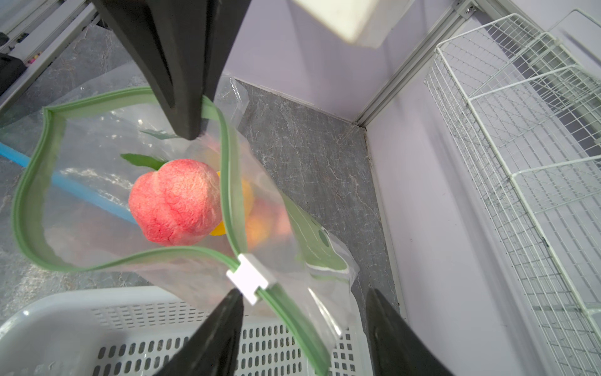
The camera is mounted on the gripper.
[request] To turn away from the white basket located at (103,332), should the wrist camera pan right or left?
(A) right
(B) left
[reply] A
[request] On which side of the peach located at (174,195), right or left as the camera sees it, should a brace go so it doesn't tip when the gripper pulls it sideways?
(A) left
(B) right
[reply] B
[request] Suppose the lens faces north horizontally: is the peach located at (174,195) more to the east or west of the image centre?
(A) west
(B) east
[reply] A
